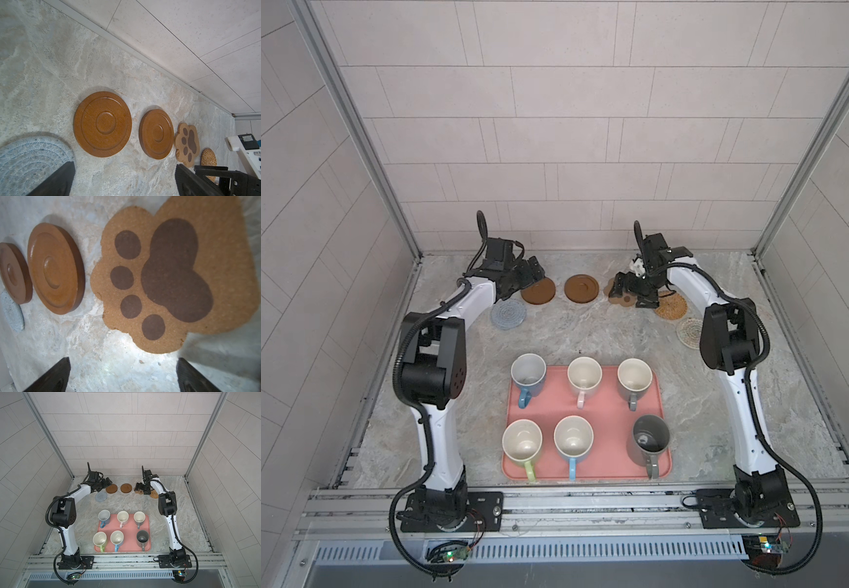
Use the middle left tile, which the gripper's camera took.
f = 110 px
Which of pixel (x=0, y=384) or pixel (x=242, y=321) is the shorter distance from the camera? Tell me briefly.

The closer one is pixel (x=242, y=321).

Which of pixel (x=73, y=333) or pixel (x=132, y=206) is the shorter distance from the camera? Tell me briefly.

The closer one is pixel (x=132, y=206).

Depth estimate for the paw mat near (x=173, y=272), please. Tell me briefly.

Roughly 0.083 metres from the viewpoint.

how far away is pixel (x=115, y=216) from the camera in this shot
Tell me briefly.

That's 0.096 metres.

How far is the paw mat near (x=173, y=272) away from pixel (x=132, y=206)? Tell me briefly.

0.057 metres

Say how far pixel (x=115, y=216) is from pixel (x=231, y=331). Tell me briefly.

Estimated: 0.118 metres.

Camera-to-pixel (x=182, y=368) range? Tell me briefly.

Estimated at 0.082 metres.

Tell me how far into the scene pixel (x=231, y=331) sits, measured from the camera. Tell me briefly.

Approximately 0.081 metres.

